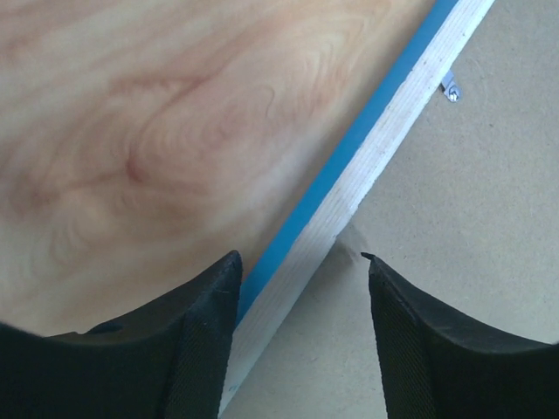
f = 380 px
How much distance separates the camera from the point at (548, 32), in millimeters? Format: JSON
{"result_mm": 186}
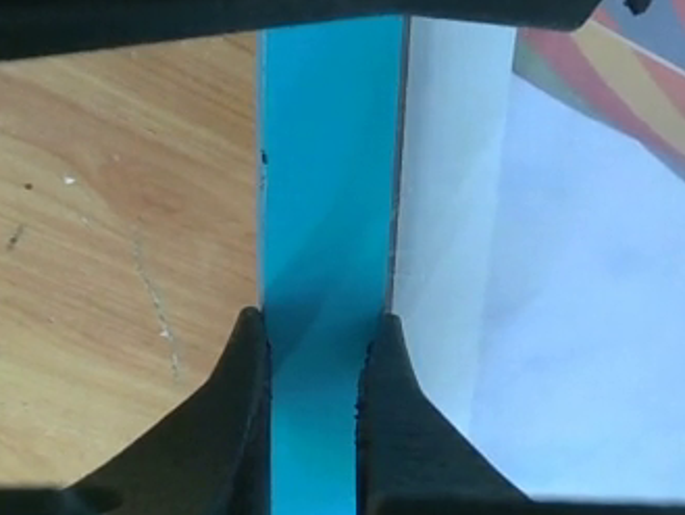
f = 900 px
How much distance separates the camera from the point at (242, 486), in millimeters? Format: JSON
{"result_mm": 83}
